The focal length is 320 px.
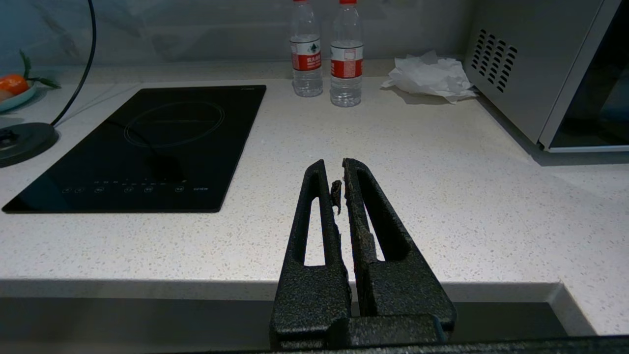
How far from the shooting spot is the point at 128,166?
0.49 m

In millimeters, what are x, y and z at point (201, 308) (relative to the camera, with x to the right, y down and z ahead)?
(-137, 153, 374)

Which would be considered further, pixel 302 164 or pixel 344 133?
pixel 344 133

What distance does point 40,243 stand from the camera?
37.9 centimetres

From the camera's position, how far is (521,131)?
0.50m

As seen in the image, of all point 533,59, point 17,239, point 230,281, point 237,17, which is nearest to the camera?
point 230,281

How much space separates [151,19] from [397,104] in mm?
593

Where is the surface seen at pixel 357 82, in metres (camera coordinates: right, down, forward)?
(0.079, -0.189, 0.611)

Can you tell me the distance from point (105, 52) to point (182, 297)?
0.72 metres

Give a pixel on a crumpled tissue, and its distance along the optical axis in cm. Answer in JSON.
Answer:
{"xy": [429, 74], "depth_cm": 66.3}

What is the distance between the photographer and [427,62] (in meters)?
0.71

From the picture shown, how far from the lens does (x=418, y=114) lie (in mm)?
603

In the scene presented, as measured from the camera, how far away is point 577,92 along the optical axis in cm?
39.7

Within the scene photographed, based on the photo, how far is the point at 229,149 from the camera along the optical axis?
0.52m

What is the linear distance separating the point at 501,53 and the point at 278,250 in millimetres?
510

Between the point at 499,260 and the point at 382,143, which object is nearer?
the point at 499,260

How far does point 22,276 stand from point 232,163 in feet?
0.90

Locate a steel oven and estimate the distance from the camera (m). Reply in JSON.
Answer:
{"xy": [540, 69], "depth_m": 0.455}

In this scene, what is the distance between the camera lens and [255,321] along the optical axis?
15.37 inches
